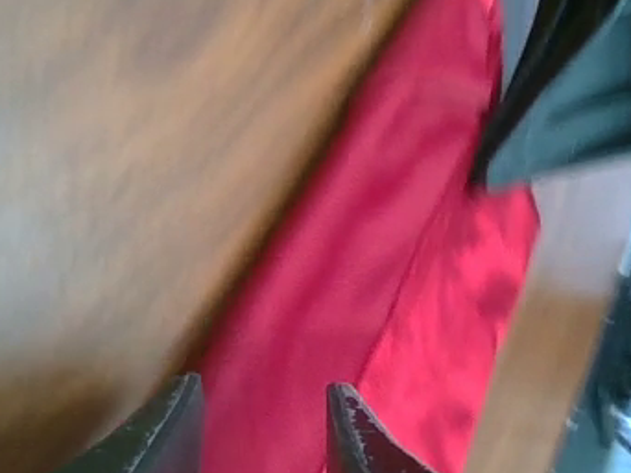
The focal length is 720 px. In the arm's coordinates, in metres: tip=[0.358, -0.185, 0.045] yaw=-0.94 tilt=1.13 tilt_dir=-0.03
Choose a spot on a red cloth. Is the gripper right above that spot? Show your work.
Red cloth: pixel (382, 289)
Where the gripper would land: (158, 378)
Gap right in the image ≈ 0.089 m
Gap up in the image ≈ 0.017 m
Image right, in the arm's axes = (cos(yaw), sin(yaw)) = (cos(-0.94), sin(-0.94)) = (0.590, -0.808)
Image up, in the arm's axes = (-sin(yaw), cos(yaw)) = (0.808, 0.590)
Move = gap right × image right + gap up × image up = 0.089 × (0.590, -0.808) + 0.017 × (0.808, 0.590) = (0.066, -0.062) m
Target = tip + move = (0.358, -0.185) + (0.066, -0.062) = (0.424, -0.247) m
Length of the move = √(0.066² + (-0.062)²) = 0.091 m
Lined up (within 0.02 m)? 0.091 ≥ 0.02, so no
